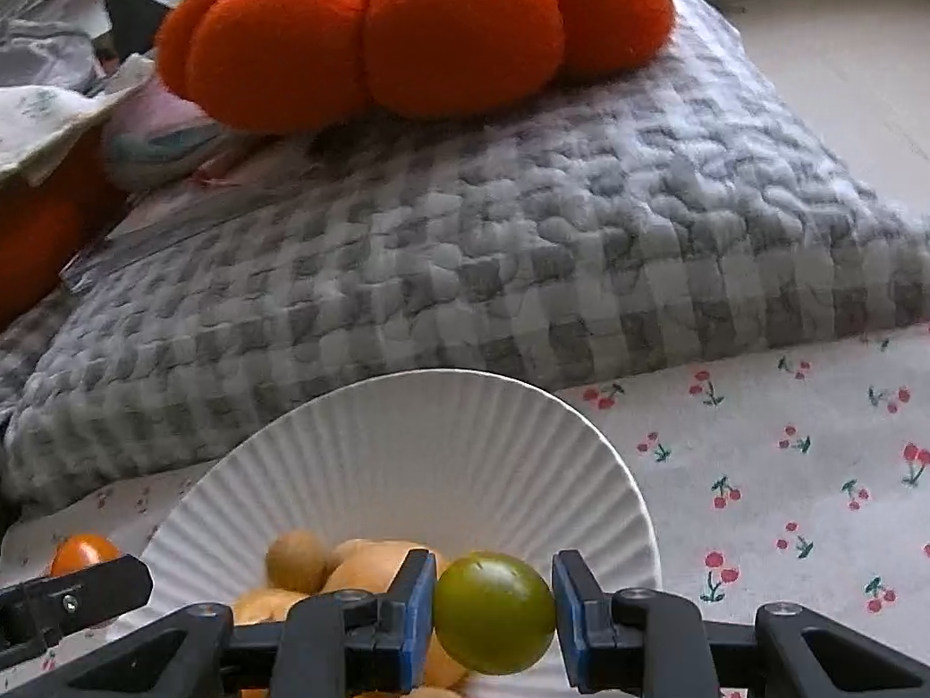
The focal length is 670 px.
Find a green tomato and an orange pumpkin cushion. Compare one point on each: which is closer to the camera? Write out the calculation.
Green tomato: at (495, 617), depth ≈ 12.6 cm
Orange pumpkin cushion: at (455, 4), depth ≈ 30.2 cm
Depths: 12.6 < 30.2
Closer: green tomato
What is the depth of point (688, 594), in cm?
21.1
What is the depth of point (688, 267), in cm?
25.9
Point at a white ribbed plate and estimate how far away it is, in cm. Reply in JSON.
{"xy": [451, 460], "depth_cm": 24.4}
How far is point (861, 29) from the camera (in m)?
1.37
